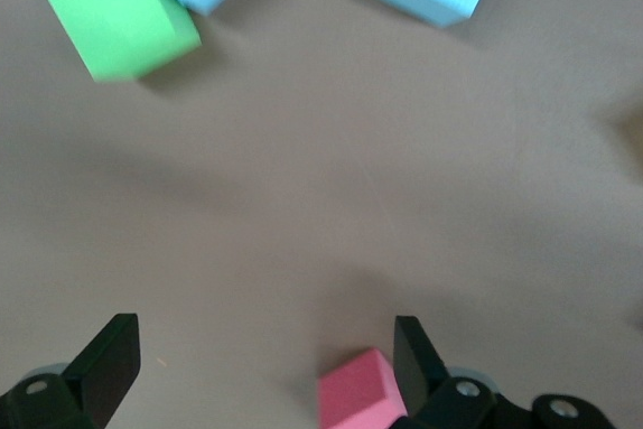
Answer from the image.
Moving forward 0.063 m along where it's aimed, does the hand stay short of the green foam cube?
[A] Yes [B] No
[A] Yes
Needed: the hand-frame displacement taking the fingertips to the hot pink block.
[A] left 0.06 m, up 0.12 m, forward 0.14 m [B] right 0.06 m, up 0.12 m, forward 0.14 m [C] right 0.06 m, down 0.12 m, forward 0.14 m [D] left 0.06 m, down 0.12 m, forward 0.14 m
[C] right 0.06 m, down 0.12 m, forward 0.14 m
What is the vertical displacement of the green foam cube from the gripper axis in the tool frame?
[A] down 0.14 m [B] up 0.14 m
[B] up 0.14 m
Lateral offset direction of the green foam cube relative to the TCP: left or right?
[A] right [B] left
[B] left
